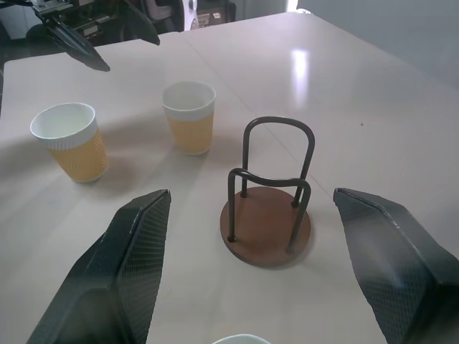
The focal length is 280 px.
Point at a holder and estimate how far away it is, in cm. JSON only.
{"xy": [265, 213], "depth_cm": 33.6}
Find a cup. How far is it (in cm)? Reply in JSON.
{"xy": [66, 127], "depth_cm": 34.9}
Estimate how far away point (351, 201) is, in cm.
9.1
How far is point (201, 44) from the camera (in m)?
0.688
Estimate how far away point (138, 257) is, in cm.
7.0
